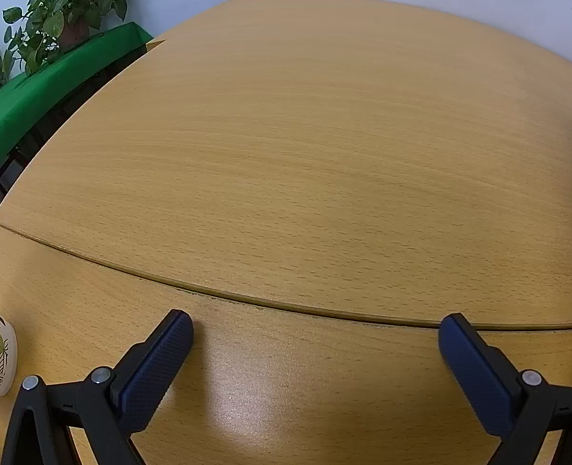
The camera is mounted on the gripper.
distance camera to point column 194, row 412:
0.095 meters
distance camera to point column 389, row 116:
0.193 meters
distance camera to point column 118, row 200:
0.163 meters
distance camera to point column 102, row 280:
0.131 meters
